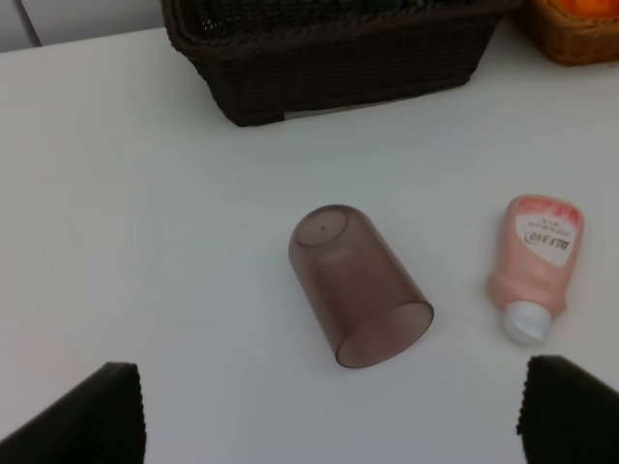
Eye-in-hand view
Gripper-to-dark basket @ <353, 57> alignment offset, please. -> right 0.029 metres, up 0.024 metres
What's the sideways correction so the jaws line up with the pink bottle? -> right 0.142 metres
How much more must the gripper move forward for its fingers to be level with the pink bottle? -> approximately 0.241 metres
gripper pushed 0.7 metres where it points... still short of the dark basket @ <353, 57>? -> no
